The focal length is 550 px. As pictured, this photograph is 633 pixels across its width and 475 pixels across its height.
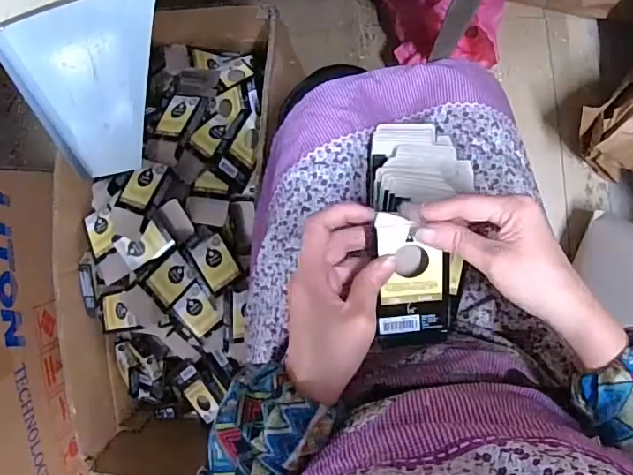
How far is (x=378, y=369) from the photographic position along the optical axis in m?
0.408

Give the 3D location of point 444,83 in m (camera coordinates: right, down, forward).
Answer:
(0.117, -0.150, 0.498)

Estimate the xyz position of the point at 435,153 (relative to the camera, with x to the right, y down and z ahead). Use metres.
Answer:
(0.102, -0.074, 0.468)

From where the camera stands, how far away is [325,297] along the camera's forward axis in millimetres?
345

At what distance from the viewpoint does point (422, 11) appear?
2.734 feet

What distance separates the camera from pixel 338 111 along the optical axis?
19.30 inches

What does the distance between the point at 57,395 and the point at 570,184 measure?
1005mm

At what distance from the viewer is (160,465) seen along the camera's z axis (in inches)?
32.68

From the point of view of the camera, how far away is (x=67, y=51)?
36.2 cm

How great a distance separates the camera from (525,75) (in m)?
0.960

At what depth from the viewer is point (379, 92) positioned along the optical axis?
0.494 m

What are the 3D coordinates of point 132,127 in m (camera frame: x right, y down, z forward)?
(-0.145, -0.087, 0.401)

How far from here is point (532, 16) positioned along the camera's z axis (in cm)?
93.1
